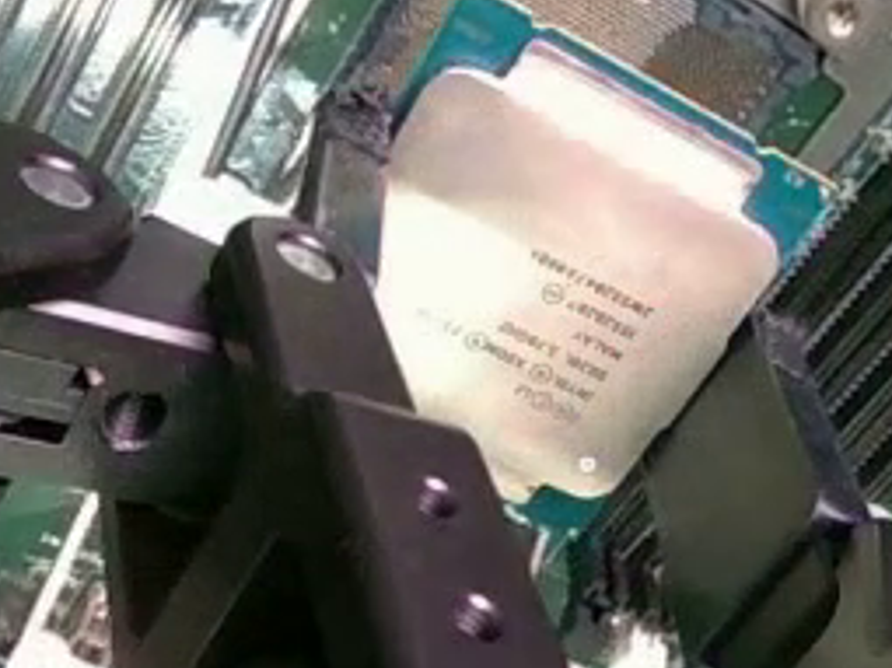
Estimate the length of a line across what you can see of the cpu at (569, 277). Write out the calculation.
Real span ~ 4.3 cm
Opposite edges: (386, 167), (713, 364)
Span in the image = sqrt((713 - 386)**2 + (364 - 167)**2) = 382 px
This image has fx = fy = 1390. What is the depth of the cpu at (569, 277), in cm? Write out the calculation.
Distance from the camera = focal length * real span / span in the image = 1390 * 4.3 / 382 = 15.6 cm
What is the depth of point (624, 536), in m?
0.216
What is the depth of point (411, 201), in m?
0.143
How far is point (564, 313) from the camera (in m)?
0.150
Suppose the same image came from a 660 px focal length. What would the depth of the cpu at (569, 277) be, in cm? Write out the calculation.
Distance from the camera = focal length * real span / span in the image = 660 * 4.3 / 382 = 7.4 cm
